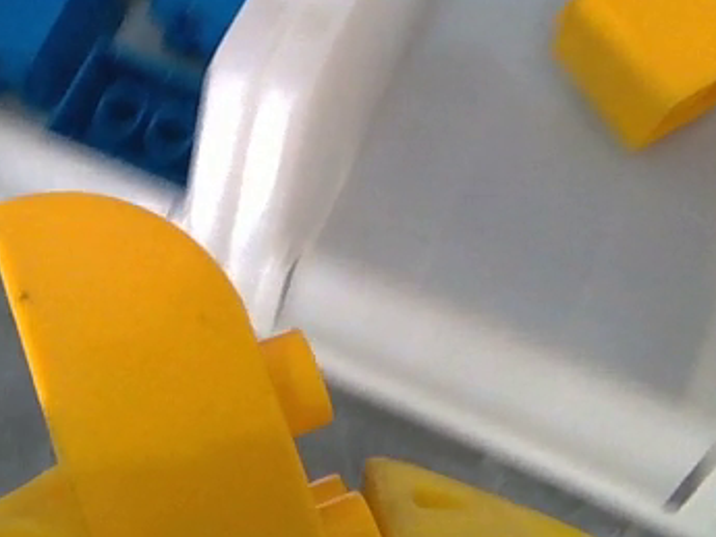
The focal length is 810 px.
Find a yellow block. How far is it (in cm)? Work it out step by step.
Location: (171, 413)
Edges: (73, 492), (328, 404)
Size in pixels = sqrt((328 - 73)^2 + (492 - 404)^2) = 270 px
Actual size ≈ 2.4 cm
Depth = focal length * actual size / size in pixels = 810 * 2.4 / 270 = 7.2 cm
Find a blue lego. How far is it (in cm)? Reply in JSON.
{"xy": [38, 3], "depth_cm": 21.9}
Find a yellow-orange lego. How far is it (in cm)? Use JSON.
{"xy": [661, 38], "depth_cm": 19.6}
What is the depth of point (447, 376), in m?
0.171
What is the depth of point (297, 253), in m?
0.176
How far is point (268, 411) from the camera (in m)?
0.069
